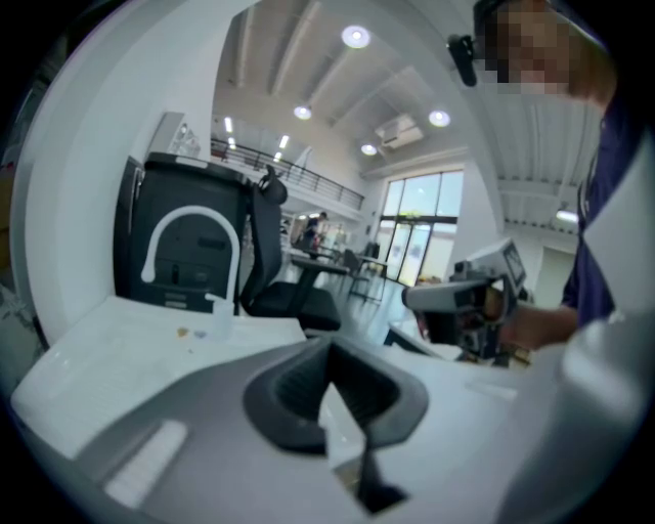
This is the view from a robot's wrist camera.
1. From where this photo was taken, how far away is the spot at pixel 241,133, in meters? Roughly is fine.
approx. 3.89 meters
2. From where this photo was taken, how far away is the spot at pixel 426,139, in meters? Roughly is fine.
approx. 3.81 meters
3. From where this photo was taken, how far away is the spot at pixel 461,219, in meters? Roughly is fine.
approx. 3.33 meters
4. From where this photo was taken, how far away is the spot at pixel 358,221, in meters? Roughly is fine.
approx. 6.86 meters
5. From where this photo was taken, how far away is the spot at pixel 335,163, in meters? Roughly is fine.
approx. 5.65 meters
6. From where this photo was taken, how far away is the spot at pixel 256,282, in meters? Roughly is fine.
approx. 0.69 meters
